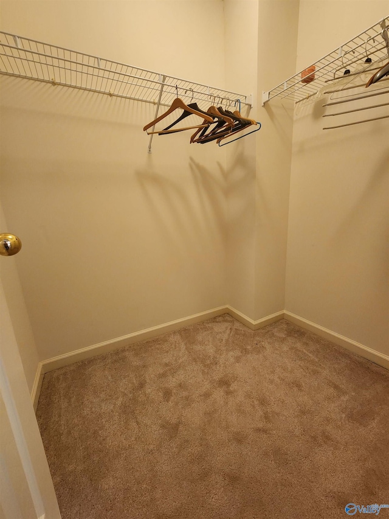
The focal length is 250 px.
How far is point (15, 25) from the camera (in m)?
1.455
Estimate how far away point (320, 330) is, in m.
2.025
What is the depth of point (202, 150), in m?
2.077
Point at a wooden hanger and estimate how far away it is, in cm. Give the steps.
Position in the image: (174, 107)
Edges: (143, 128), (209, 115)
Size in pixels = sqrt((209 - 143)**2 + (128 - 115)**2) = 67 px
True size ~ 38.0 cm
Depth = focal length * true size / size in pixels = 250 * 38.0 / 67 = 141.8 cm
